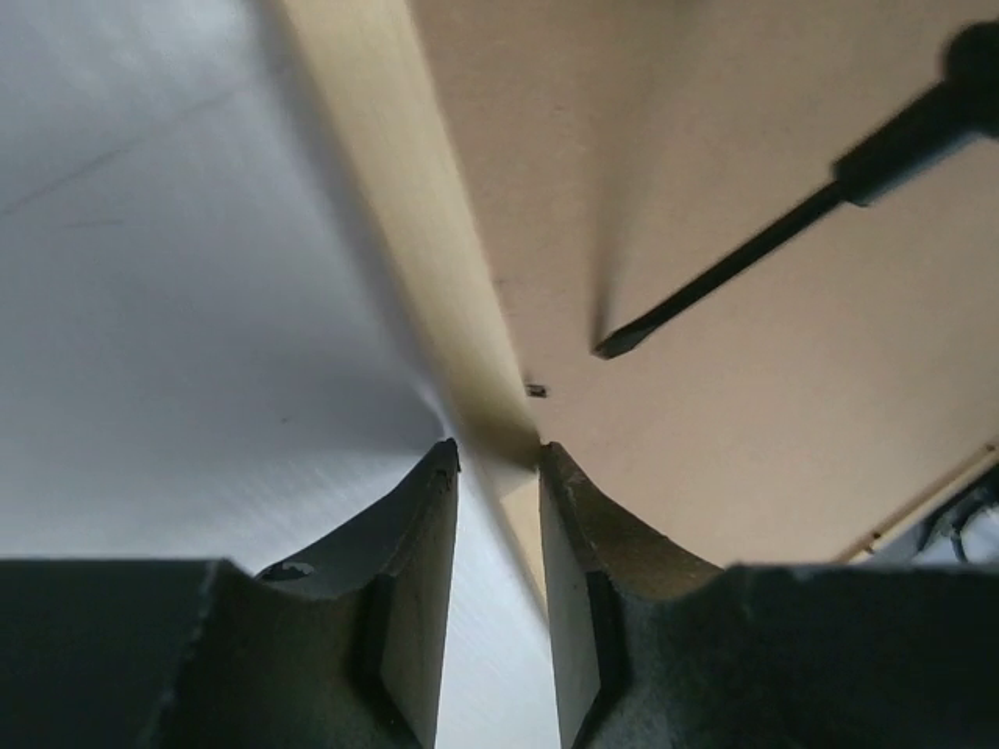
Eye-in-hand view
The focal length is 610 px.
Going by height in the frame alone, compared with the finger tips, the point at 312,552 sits lower.
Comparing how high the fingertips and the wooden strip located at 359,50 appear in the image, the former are lower.
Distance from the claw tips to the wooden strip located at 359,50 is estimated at 91 millimeters.
